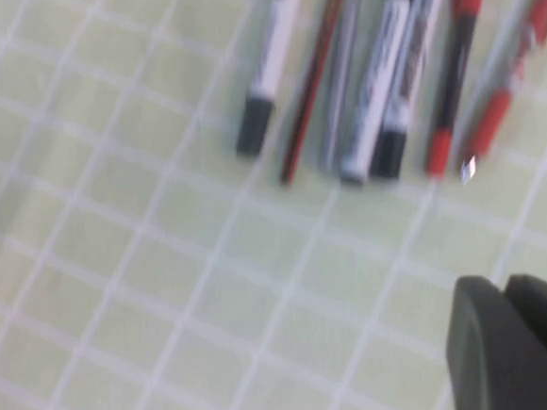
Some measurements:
Comparing how far point x=507, y=336 and point x=259, y=58 are from the camera, the farther is point x=259, y=58.
Seen from the camera, point x=257, y=251 lies at a depth of 32 cm.
A string stretched from point x=259, y=58 to point x=185, y=144 would measure 7 cm.
